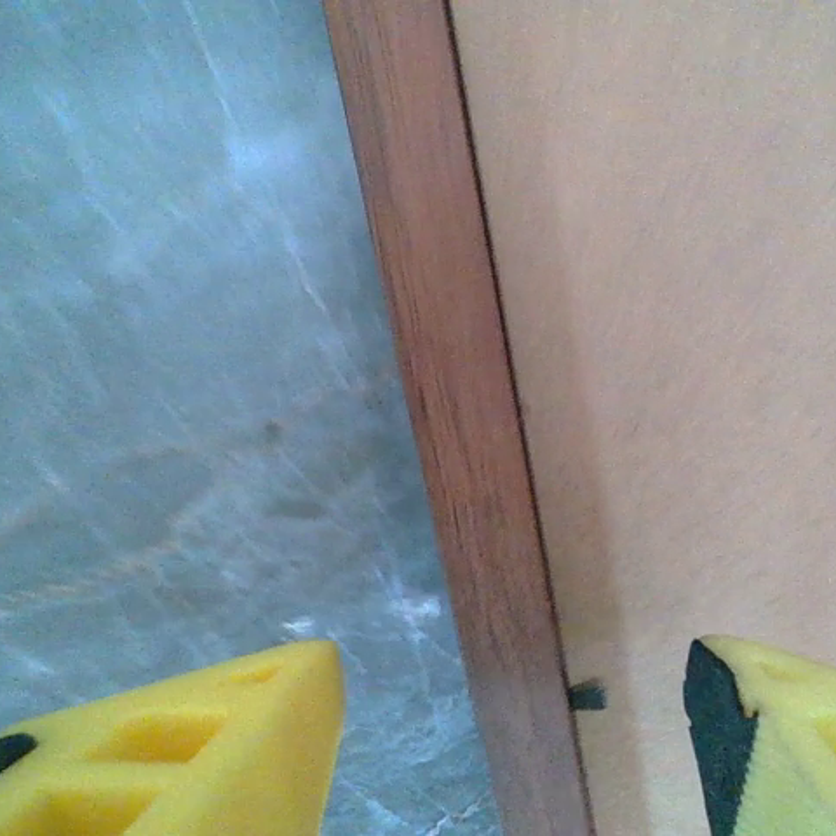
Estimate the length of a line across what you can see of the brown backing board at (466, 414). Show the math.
Actual size ≈ 1.5 cm
Edge pixels: (414, 425), (516, 405)
Size in the image = √((516 - 414)² + (425 - 405)²) = 104 px
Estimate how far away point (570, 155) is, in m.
0.104
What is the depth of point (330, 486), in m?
0.114
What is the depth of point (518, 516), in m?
0.105
